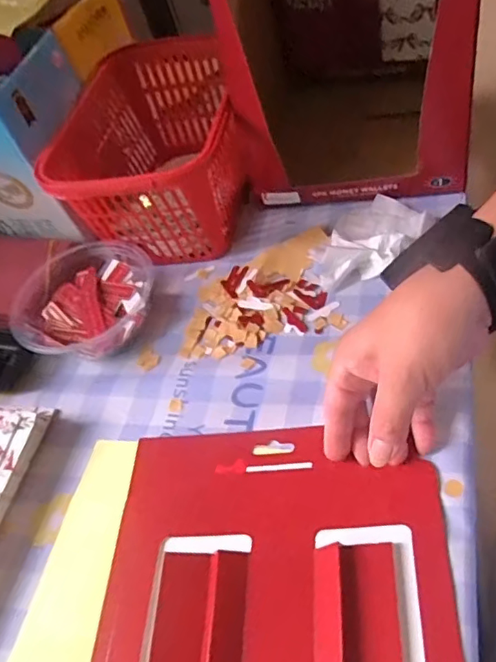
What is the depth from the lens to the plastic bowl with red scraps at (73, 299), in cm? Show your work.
Edges: (14, 300), (150, 299)
True size parallel to the image plane ~ 11.4 cm
Size in pixels = sqrt((150 - 14)**2 + (300 - 299)**2) = 136 px
Focal length ~ 540 px
Depth = focal length * true size / size in pixels = 540 * 11.4 / 136 = 45.3 cm
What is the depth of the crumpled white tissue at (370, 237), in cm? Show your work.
Edges: (318, 285), (403, 203)
True size parallel to the image plane ~ 10.4 cm
Size in pixels = sqrt((403 - 318)**2 + (285 - 203)**2) = 118 px
Depth = focal length * true size / size in pixels = 540 * 10.4 / 118 = 47.6 cm
